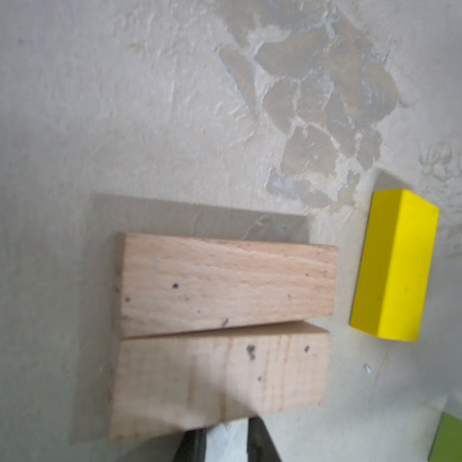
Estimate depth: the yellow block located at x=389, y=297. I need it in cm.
I'd estimate 12.3 centimetres.
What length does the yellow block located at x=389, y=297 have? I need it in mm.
Approximately 60 millimetres.
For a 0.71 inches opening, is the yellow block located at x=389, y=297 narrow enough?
No
